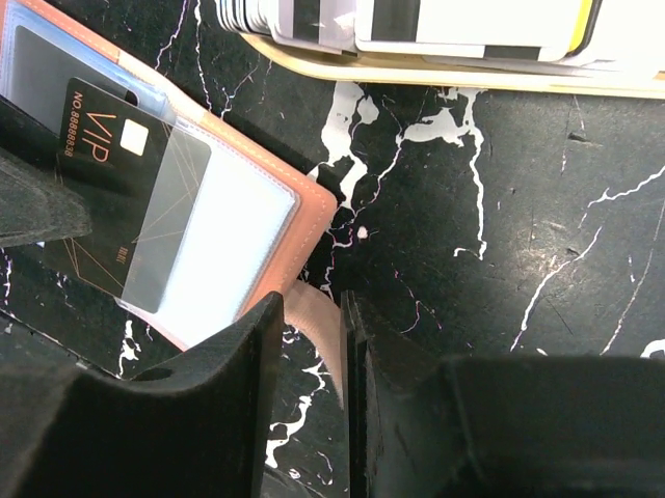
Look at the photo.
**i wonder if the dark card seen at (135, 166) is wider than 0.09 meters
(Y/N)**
N

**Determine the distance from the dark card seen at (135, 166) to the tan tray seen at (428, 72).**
~11 centimeters

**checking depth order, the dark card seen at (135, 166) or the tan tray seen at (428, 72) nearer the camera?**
the tan tray

